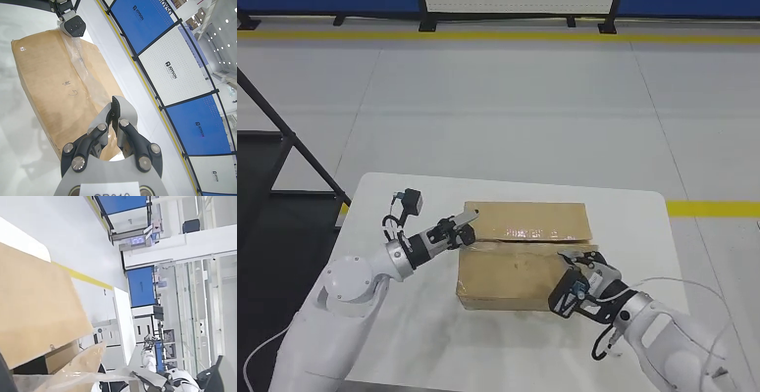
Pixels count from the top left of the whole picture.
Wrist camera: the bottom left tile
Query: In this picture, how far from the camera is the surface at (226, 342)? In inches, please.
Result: Approximately 244.8 inches.
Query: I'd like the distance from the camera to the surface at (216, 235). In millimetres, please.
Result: Roughly 5809 millimetres from the viewpoint.
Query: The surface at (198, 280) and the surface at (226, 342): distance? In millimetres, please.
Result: Around 1967 millimetres.
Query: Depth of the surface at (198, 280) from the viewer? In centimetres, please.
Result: I'd estimate 682.8 centimetres.
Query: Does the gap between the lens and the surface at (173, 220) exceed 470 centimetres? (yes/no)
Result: yes
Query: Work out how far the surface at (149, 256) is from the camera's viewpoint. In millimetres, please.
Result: I'd estimate 6242 millimetres.
